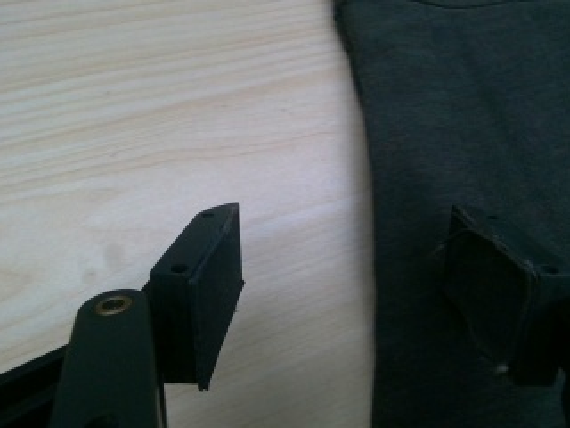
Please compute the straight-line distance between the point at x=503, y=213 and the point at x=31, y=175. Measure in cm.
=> Measured in 3D, the distance from the point at x=503, y=213 to the point at x=31, y=175 is 15.6 centimetres.
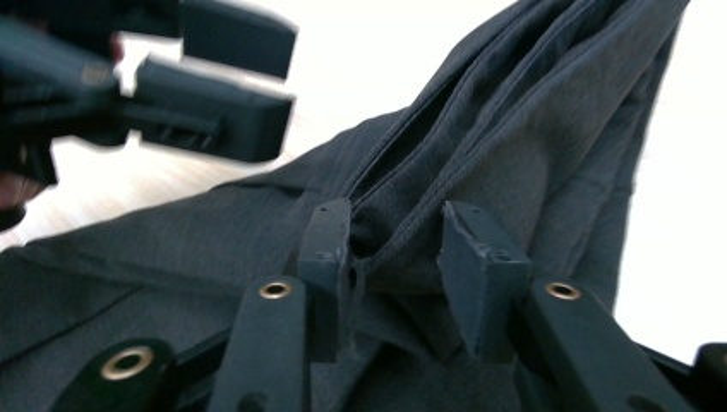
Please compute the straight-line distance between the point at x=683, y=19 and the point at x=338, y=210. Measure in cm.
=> Measured in 3D, the distance from the point at x=683, y=19 to the point at x=338, y=210 is 24.8 centimetres.
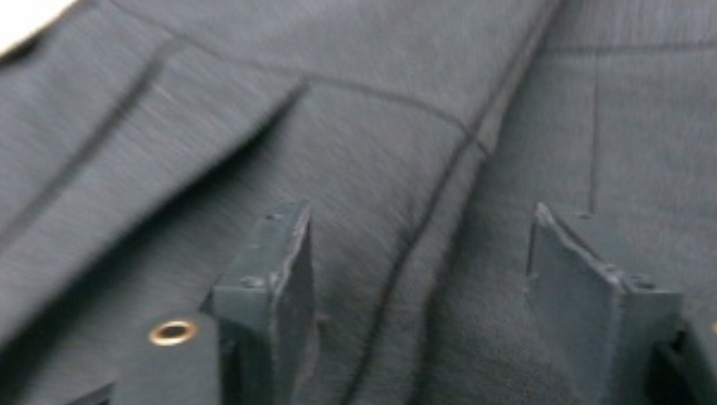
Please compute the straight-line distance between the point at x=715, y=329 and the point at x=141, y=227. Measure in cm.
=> Measured in 3D, the distance from the point at x=715, y=329 to the point at x=141, y=227 is 12.3 centimetres.
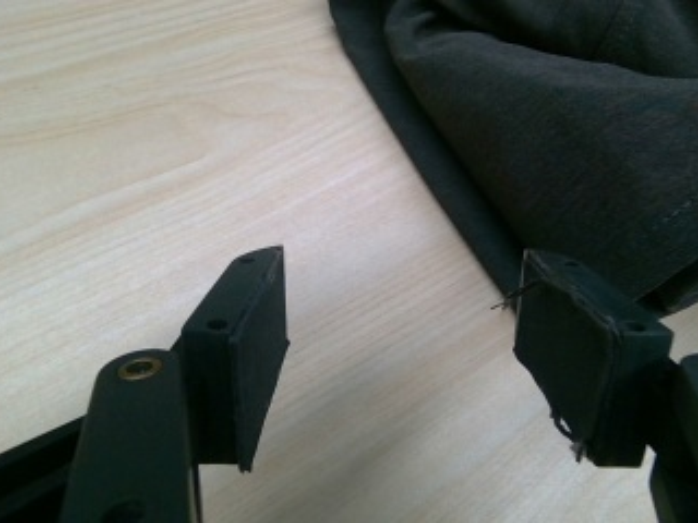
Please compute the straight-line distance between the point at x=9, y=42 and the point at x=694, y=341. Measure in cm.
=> Measured in 3D, the distance from the point at x=9, y=42 to the point at x=694, y=341 is 25.6 centimetres.
